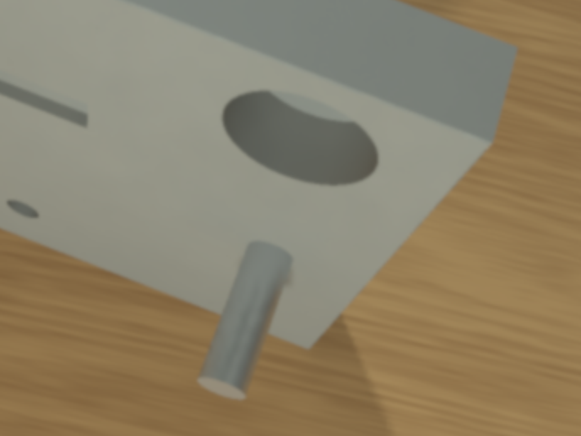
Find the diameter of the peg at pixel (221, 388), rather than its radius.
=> about 15 mm
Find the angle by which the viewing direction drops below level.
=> about 64°
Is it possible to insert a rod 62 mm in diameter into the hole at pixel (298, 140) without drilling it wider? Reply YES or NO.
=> NO
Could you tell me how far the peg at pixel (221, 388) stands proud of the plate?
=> about 46 mm
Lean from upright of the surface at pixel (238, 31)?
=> about 90°
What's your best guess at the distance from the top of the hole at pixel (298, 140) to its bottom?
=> about 21 mm
